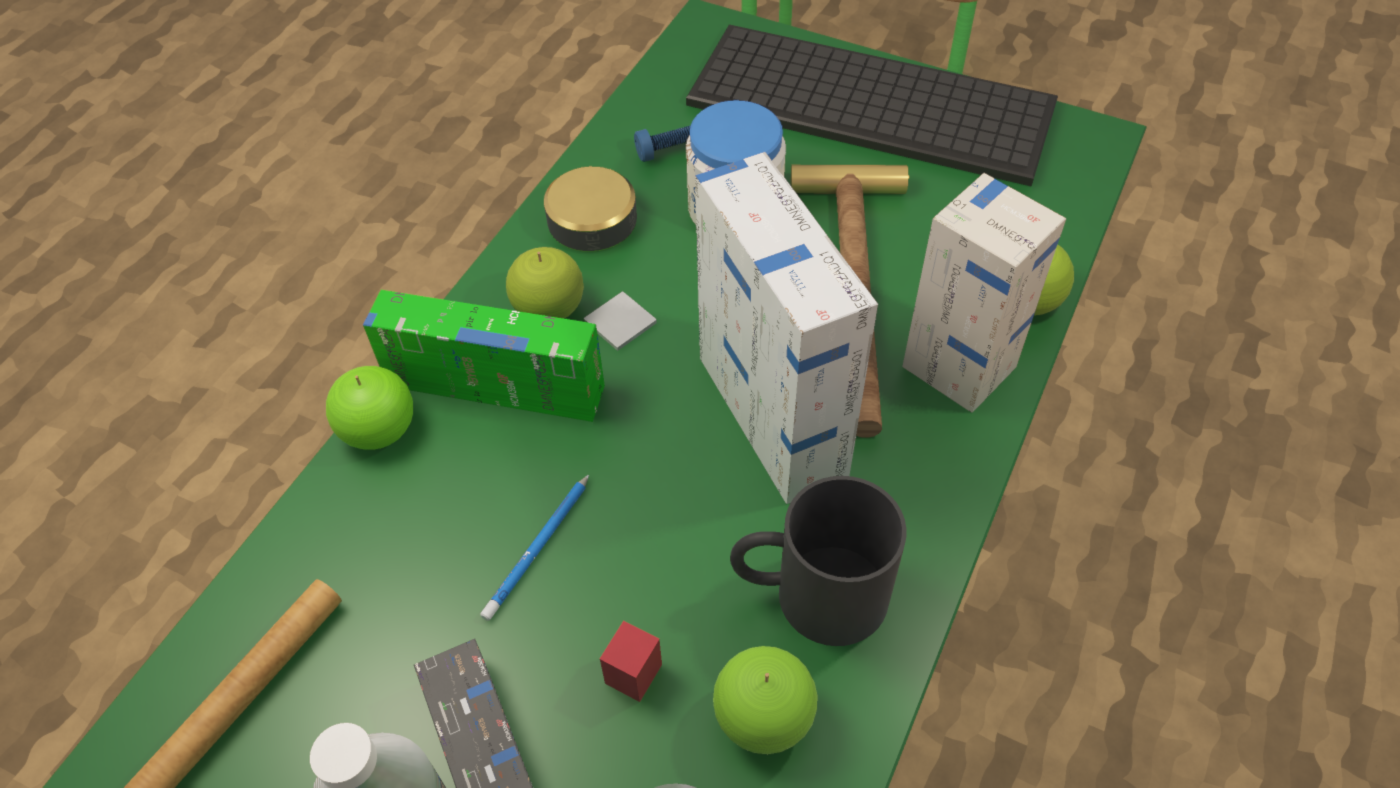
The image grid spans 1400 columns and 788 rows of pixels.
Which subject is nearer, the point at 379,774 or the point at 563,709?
the point at 379,774

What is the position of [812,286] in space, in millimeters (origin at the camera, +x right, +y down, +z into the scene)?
(74, -71, 750)

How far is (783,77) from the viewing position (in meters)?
1.183

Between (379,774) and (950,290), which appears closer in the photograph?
(379,774)

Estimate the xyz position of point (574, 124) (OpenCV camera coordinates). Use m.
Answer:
(-0.264, -0.568, 2.404)

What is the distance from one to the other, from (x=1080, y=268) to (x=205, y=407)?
153.4cm

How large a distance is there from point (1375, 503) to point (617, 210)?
143.9cm

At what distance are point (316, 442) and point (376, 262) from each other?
1.360 ft

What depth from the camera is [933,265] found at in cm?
86.7

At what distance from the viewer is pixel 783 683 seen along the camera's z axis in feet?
2.445

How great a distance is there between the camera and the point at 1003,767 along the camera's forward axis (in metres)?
1.589

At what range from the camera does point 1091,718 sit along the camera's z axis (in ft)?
5.341

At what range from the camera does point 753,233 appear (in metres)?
0.779

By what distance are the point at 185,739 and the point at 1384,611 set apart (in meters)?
1.675

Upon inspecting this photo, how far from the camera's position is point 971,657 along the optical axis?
168.5cm

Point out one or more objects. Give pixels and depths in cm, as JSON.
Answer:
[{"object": "block", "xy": [631, 661], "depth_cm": 77.7}, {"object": "box", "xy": [980, 289], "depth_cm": 84.6}]

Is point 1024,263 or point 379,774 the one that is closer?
point 379,774

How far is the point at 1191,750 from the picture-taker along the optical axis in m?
1.598
